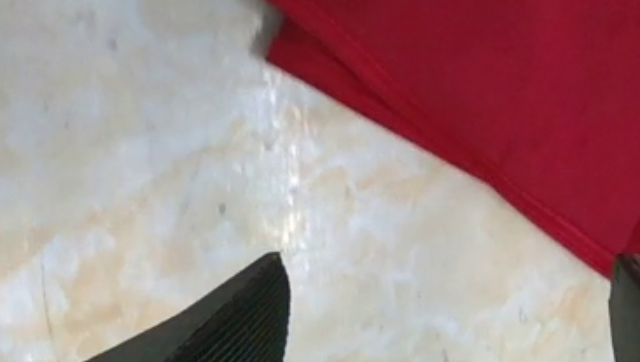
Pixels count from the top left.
### Is the separation between point (242, 133) and the camera under 300 millimetres?
yes

### Give me the range from the camera to point (69, 135). No need to be exact.
213 millimetres

### how far away is point (18, 250) from the camera in this shot
No need to be exact.
216 millimetres

### Could you estimate how far point (139, 67) is from the camera? No need to be exact.
216 millimetres

### Which is farther from the spot the photo was taken from, point (166, 238) or point (604, 23)?
point (604, 23)

### What's the camera's distance to point (194, 240)? No need to be exact.
236 millimetres

### Measure the straight-line distance from point (242, 133) to point (194, 240). No need to be exact.
35 millimetres

